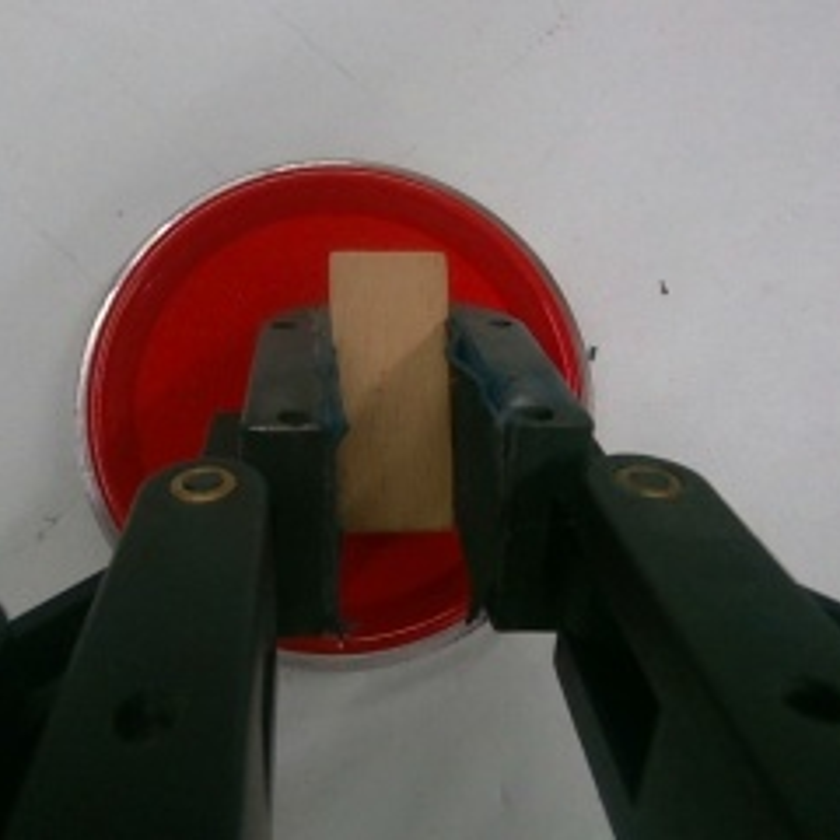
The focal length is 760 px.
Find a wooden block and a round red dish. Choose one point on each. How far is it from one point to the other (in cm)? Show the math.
Wooden block: at (390, 288), depth ≈ 10.1 cm
Round red dish: at (225, 271), depth ≈ 12.0 cm
Difference across the image ≈ 2.6 cm
Depth difference = 12.0 − 10.1 = 1.9 cm
Straight-line distance = √(difference across the image² + depth difference²) = √(2.6² + 1.9²) = 3.2 cm
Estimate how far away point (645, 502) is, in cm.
7.5
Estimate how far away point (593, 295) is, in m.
0.134
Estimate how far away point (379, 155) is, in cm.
13.7
